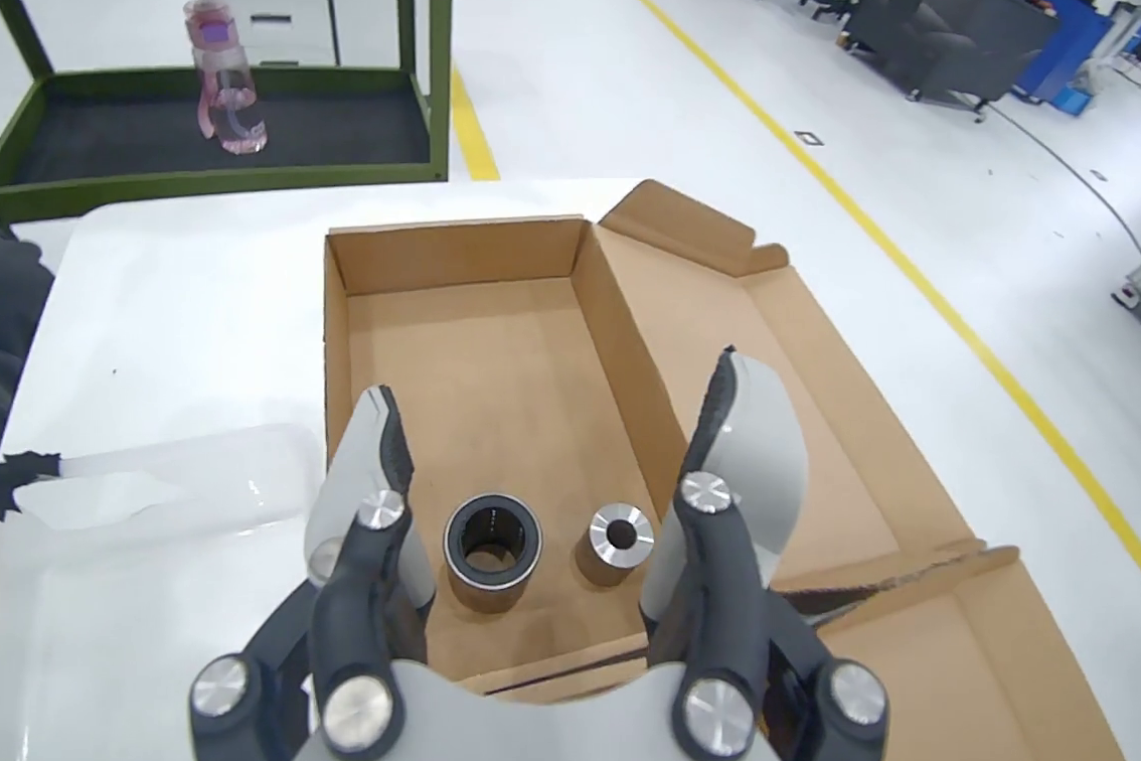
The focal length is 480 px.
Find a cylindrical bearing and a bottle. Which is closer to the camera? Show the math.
Cylindrical bearing: pixel (493, 535), depth ≈ 28.8 cm
Bottle: pixel (229, 114), depth ≈ 75.0 cm
Comparison: 28.8 < 75.0
Closer: cylindrical bearing
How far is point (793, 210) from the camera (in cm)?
169.7
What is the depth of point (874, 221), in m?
1.769
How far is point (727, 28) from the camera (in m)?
2.725
